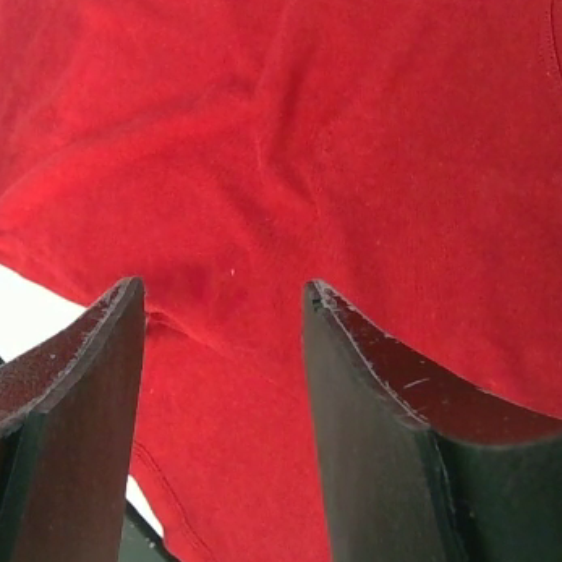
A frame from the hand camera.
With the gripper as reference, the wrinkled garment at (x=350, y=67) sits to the right.
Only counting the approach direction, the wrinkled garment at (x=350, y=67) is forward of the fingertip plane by 159mm.
